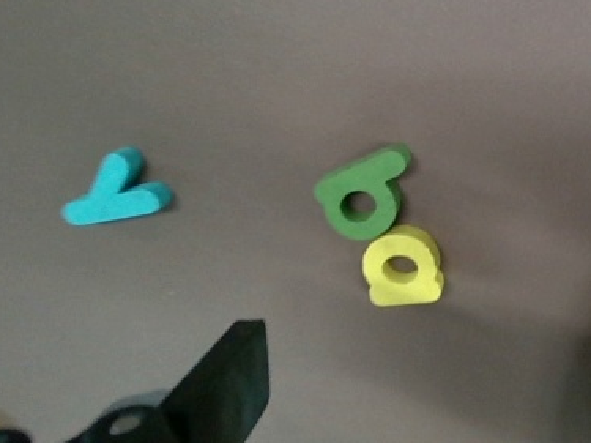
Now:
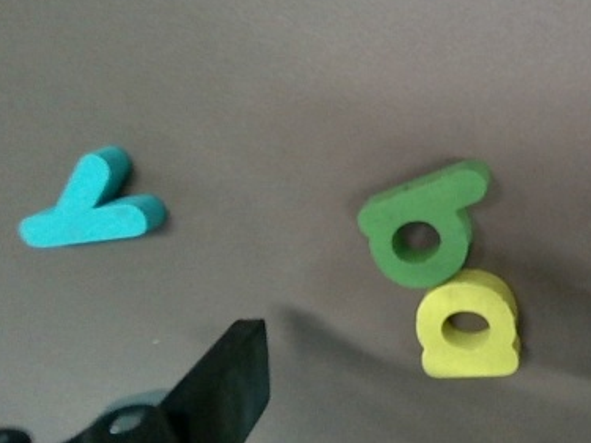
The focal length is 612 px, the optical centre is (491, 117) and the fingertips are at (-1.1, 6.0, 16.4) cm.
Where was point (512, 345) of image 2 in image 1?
[434, 279]
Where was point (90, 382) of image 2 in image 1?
[123, 326]
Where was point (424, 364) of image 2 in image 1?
[371, 297]
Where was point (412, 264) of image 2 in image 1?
[356, 222]
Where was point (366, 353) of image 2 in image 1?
[328, 290]
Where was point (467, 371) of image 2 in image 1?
[403, 300]
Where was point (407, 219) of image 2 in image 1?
[350, 190]
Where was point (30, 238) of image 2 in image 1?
[72, 219]
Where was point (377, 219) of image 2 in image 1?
[328, 191]
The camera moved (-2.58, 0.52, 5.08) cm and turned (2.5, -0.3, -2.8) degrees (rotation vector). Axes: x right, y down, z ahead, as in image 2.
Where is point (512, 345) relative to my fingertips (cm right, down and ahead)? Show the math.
Match in image 1: (434, 279)
Lens distortion: small
With the camera's turn undone = (434, 279) rotated by (-2.5, 0.3, 2.8) degrees = (428, 305)
Disparity in x = 428 - 512 = -84 px
Pixels from centre = 428 - 491 = -63 px
Depth = (focal length · move right - pixels from centre · move ahead) / disparity = (612 · (-2.58) - (-63) · 5.08) / (-84) = (-1578.96 - (-320.04)) / (-84) = -1258.92 / (-84) = 15.0 cm
Right of the camera = (x - centre x) · depth / focal length = (512 - 491) · 15.0 / 612 = 0.5 cm
Down from the camera = (y - centre y) · depth / focal length = (345 - 117) · 15.0 / 612 = 5.6 cm
Offset = (right, down, depth) - fingertips = (0.5, 5.6, 15.0) - (-1.1, 6.0, 16.4) = (1.6, -0.4, -1.4) cm
Between the fingers? yes
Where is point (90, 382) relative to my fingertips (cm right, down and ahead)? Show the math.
Match in image 1: (123, 326)
Lens distortion: small
With the camera's turn undone = (123, 326) rotated by (-2.5, 0.3, 2.8) degrees = (111, 337)
Disparity in y = 337 - 382 = -45 px
Pixels from centre = 337 - 117 = 220 px
Depth = (focal length · move down - pixels from centre · move ahead) / disparity = (612 · 0.52 - 220 · 5.08) / (-45) = (318.24 - 1117.6) / (-45) = -799.36 / (-45) = 17.8 cm
Right of the camera ≈ -11.8 cm
Down from the camera ≈ 7.8 cm
Offset = (right, down, depth) - fingertips = (-11.8, 7.8, 17.8) - (-1.1, 6.0, 16.4) = (-10.7, 1.8, 1.4) cm
Between the fingers? no
